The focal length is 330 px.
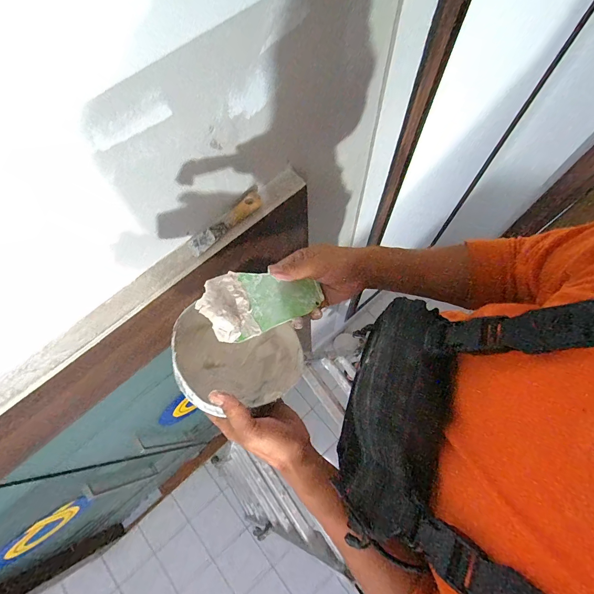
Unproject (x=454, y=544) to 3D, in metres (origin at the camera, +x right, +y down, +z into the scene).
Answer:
(0.113, 0.178, 0.240)

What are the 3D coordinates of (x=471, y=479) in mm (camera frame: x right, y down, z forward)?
(131, 137, 252)

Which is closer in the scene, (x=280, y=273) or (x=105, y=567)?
(x=280, y=273)

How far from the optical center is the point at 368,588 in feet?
1.185

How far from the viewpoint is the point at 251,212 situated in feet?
2.018

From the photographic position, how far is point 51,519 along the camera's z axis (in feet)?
4.296

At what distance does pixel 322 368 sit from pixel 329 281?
0.585m

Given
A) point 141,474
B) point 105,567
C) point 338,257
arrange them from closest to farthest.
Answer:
point 338,257, point 141,474, point 105,567

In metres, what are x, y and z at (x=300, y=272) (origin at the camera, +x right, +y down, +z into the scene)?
(0.004, -0.030, 0.411)

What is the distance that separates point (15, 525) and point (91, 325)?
128.1 centimetres

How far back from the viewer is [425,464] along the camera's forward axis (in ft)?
0.941

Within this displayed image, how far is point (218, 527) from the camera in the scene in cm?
220.4

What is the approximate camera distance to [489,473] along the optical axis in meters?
0.242

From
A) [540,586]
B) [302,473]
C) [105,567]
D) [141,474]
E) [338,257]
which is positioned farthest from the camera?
[105,567]

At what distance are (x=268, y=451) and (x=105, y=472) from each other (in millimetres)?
1505

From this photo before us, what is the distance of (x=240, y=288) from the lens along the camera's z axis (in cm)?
39.2

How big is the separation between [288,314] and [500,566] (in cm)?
28.4

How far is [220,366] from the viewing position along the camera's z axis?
456 millimetres

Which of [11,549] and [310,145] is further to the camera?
[11,549]

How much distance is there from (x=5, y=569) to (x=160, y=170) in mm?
1774

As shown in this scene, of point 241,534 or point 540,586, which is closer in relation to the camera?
point 540,586

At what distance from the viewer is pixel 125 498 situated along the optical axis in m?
2.265

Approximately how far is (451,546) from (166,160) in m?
0.515
